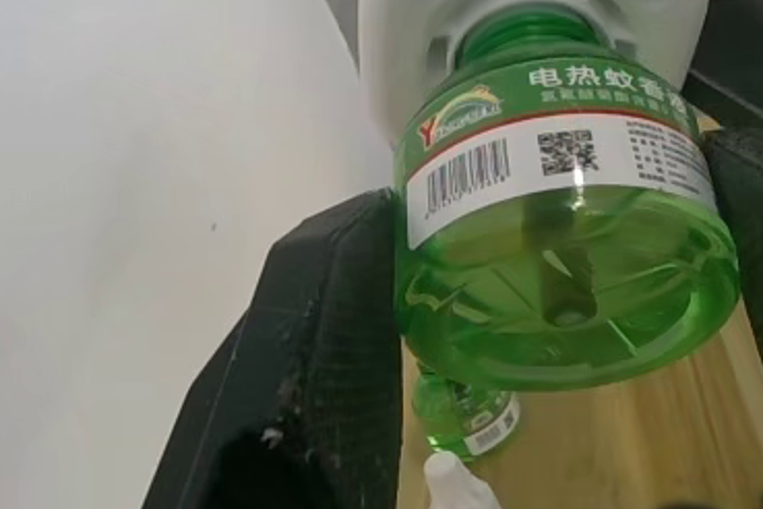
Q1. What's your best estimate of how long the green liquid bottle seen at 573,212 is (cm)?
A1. 5.1 cm

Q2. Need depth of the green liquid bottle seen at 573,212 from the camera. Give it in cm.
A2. 8.9 cm

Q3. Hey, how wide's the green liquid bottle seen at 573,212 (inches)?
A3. 1.4 in

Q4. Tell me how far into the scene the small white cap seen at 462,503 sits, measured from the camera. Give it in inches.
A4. 12.3 in

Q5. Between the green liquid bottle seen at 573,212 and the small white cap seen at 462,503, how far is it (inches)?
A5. 10.2 in

